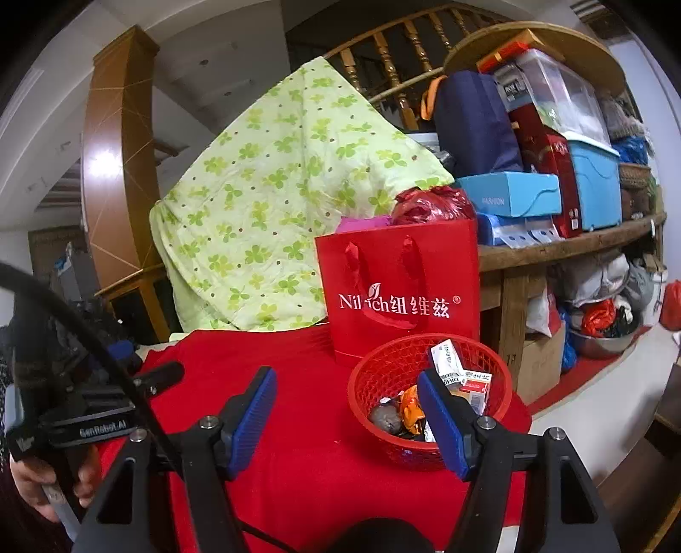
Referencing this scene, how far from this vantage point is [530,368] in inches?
28.72

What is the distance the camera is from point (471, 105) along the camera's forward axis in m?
0.519

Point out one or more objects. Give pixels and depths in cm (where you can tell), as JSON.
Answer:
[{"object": "red-clothed table", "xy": [307, 417], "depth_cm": 50.7}, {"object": "orange wrapper", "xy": [411, 406], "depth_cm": 32.3}, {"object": "red paper bag", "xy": [400, 289], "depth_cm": 49.5}, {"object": "cluttered shelf", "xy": [570, 247]}, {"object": "red mesh basket", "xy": [383, 374]}, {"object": "white carton", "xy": [445, 362], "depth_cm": 35.9}]

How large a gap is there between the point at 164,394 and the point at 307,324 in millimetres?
659

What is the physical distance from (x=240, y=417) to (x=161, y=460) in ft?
0.129

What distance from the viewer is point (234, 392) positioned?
0.652m

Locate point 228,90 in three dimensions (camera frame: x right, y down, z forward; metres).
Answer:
(-1.496, -2.693, 2.306)

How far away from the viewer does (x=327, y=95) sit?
0.980m

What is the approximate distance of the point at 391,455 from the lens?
36.2 centimetres

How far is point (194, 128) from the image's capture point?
2688 mm

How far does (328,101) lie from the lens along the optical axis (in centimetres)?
97.3

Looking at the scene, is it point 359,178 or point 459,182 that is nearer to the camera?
point 459,182

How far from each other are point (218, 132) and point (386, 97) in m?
3.388

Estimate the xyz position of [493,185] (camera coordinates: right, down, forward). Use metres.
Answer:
(0.370, -0.284, 0.527)

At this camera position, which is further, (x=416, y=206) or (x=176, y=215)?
(x=176, y=215)

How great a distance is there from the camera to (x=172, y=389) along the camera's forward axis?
0.715 meters

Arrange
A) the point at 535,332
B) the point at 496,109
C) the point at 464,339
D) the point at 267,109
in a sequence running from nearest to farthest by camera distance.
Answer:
the point at 464,339, the point at 496,109, the point at 535,332, the point at 267,109

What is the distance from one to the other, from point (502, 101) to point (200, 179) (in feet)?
4.568
